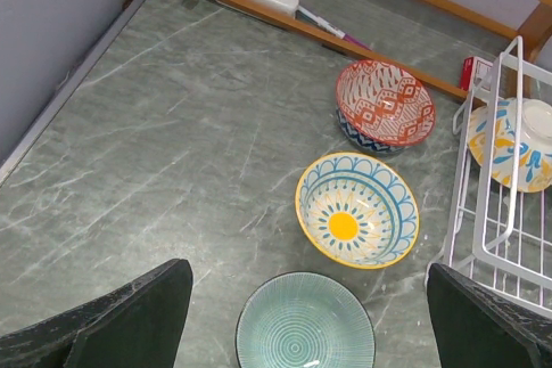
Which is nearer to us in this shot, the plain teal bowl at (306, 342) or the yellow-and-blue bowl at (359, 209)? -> That would be the plain teal bowl.
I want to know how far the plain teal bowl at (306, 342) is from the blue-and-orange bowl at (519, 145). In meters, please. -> The distance is about 0.300 m.
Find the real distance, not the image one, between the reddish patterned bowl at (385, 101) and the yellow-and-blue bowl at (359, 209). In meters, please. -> approx 0.153 m
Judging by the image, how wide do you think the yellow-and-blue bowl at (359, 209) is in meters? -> Just about 0.122 m.
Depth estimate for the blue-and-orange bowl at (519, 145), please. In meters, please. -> Roughly 0.466 m.
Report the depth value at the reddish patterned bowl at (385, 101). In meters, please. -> Approximately 0.538 m.
